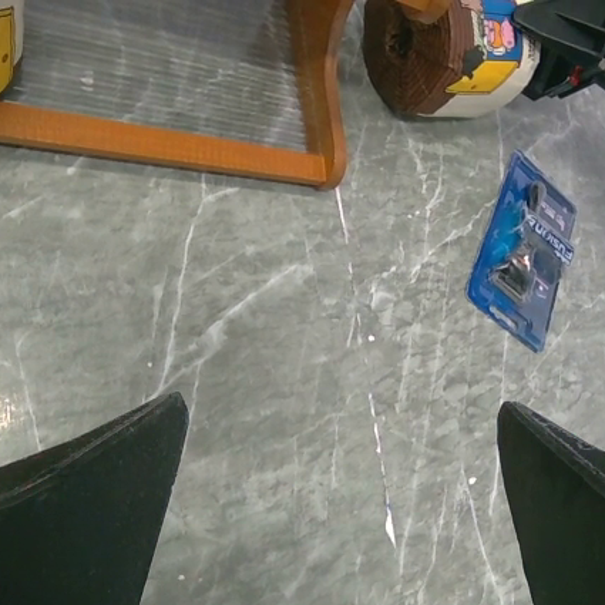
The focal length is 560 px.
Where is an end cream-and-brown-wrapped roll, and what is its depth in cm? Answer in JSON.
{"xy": [463, 64], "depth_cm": 42.8}
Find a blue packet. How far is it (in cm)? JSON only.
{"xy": [525, 255], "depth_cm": 52.1}
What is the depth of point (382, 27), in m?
0.475
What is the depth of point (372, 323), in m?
0.432
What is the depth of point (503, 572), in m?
0.446
